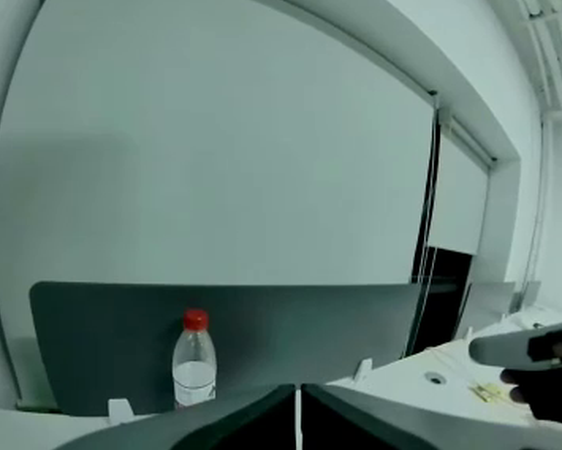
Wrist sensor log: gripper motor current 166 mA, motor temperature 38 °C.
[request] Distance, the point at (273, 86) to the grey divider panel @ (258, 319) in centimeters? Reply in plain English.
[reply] Roughly 53.7 centimetres.
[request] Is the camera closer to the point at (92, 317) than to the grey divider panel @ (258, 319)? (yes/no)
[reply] yes
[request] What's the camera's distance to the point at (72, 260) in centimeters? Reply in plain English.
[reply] Roughly 39.7 centimetres.
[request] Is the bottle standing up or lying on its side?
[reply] The bottle is standing upright.
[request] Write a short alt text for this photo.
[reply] A wide-angle wrist-camera view of a white desk with a red-capped clear bottle, a dark grey divider and pale window blinds behind it.
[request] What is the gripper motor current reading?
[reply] The gripper motor current is 166 mA.
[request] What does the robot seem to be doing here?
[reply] It may be getting ready to pick up an item from the desk, though nothing is clearly in its grasp yet.
